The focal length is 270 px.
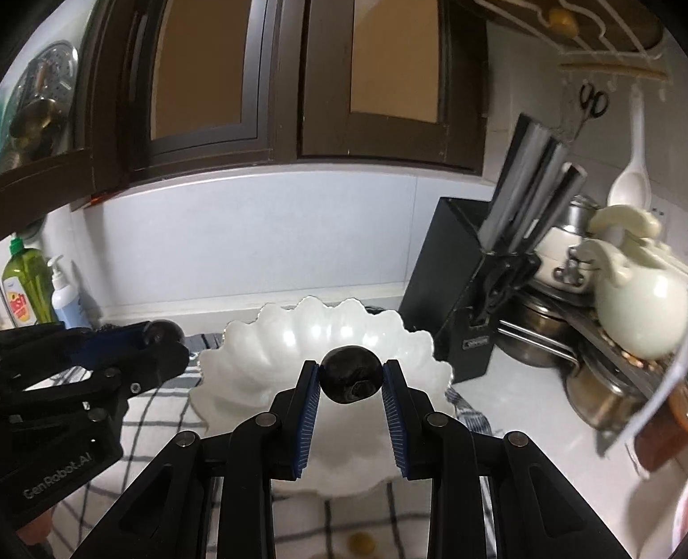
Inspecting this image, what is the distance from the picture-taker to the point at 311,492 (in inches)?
6.46

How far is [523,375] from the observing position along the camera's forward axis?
1.134 ft

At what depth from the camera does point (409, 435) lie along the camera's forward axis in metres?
0.072

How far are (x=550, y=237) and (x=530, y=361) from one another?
0.201 meters

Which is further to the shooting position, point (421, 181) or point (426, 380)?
point (421, 181)

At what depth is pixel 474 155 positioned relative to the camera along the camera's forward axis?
0.464 metres

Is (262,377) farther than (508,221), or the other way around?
(262,377)

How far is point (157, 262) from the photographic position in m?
0.367

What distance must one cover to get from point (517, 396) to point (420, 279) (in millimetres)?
228

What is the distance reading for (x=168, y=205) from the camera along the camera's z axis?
33.5 centimetres

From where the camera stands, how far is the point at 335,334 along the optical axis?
389 millimetres

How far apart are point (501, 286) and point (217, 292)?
0.405 metres

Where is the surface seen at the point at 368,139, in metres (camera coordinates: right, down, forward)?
(0.039, -0.236, 0.419)

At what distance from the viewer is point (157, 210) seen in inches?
13.11

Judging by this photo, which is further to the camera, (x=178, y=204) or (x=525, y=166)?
(x=178, y=204)

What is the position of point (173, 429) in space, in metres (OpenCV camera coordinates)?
(-0.211, 0.179, 0.251)

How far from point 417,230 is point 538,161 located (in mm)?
276

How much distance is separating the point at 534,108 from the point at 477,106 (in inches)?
4.65

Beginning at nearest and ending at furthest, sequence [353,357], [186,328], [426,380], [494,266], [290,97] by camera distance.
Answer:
1. [353,357]
2. [494,266]
3. [426,380]
4. [290,97]
5. [186,328]

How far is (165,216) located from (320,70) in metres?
0.330

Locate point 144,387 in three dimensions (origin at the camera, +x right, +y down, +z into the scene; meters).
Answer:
(-0.087, 0.045, 0.089)

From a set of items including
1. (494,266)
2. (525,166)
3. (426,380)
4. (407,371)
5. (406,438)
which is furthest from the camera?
(407,371)

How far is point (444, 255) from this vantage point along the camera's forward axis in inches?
12.07
